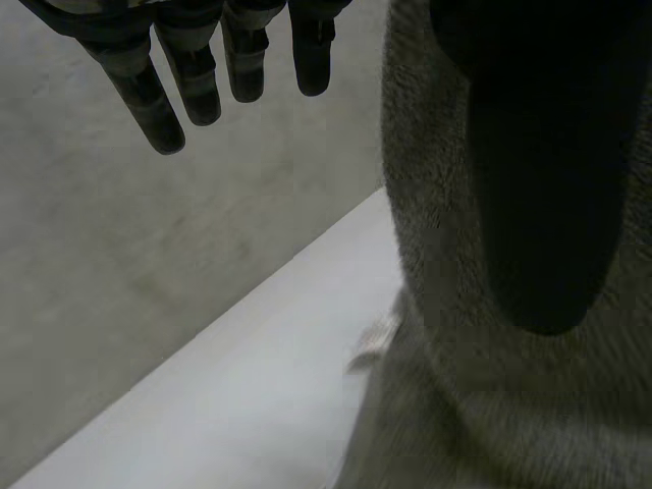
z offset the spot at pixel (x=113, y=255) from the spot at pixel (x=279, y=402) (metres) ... 0.238
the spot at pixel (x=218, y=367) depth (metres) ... 0.469
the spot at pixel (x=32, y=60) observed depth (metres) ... 0.540
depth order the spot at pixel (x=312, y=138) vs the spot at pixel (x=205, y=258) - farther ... spot at pixel (x=312, y=138)
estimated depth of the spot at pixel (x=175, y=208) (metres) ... 0.646
